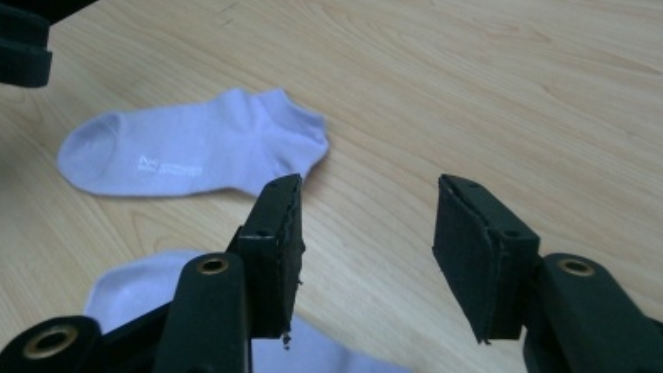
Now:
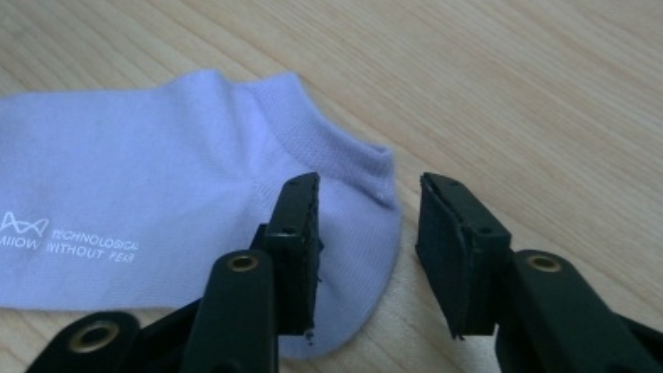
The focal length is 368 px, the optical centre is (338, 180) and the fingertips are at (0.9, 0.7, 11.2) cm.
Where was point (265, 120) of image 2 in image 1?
[265, 110]
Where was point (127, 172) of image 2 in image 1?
[195, 139]
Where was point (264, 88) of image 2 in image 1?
[265, 96]
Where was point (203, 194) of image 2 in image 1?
[232, 142]
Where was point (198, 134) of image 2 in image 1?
[230, 116]
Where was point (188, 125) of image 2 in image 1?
[225, 114]
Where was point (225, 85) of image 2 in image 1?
[245, 95]
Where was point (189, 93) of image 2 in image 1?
[226, 99]
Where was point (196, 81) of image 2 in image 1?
[230, 94]
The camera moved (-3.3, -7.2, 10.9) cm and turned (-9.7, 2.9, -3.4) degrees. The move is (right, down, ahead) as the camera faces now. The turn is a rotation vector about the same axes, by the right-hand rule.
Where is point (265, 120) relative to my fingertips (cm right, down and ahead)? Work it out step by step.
Match in image 1: (265, 110)
Lens distortion: small
With the camera's turn undone = (265, 110) rotated by (9.7, -2.9, 3.4) degrees = (248, 36)
Parallax in y = 36 − 120 = -84 px
Pixels from centre = 36 − 180 = -144 px
Depth = (focal length × move down − pixels from centre × move ahead) / parallax = (368 × (-7.2) − (-144) × 10.9) / (-84) = (-2649.6 − (-1569.6)) / (-84) = -1080 / (-84) = 12.9 cm
Right of the camera = (x − centre x) × depth / focal length = (265 − 338) × 12.9 / 368 = -2.6 cm
Down from the camera = (y − centre y) × depth / focal length = (120 − 180) × 12.9 / 368 = -2.1 cm
From the fingertips = (right, down, depth) − fingertips = (-2.6, -2.1, 12.9) − (0.9, 0.7, 11.2) = (-3.5, -2.8, 1.7) cm
Between the fingers? no
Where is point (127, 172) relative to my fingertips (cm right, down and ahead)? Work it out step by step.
Match in image 1: (195, 139)
Lens distortion: small
With the camera's turn undone = (195, 139) rotated by (9.7, -2.9, 3.4) degrees = (172, 63)
Parallax in y = 63 − 172 = -109 px
Pixels from centre = 63 − 180 = -117 px
Depth = (focal length × move down − pixels from centre × move ahead) / parallax = (368 × (-7.2) − (-117) × 10.9) / (-109) = (-2649.6 − (-1275.3)) / (-109) = -1374.3 / (-109) = 12.6 cm
Right of the camera = (x − centre x) × depth / focal length = (127 − 338) × 12.6 / 368 = -7.2 cm
Down from the camera = (y − centre y) × depth / focal length = (172 − 180) × 12.6 / 368 = -0.3 cm
From the fingertips = (right, down, depth) − fingertips = (-7.2, -0.3, 12.6) − (0.9, 0.7, 11.2) = (-8.1, -1.0, 1.4) cm
Between the fingers? no
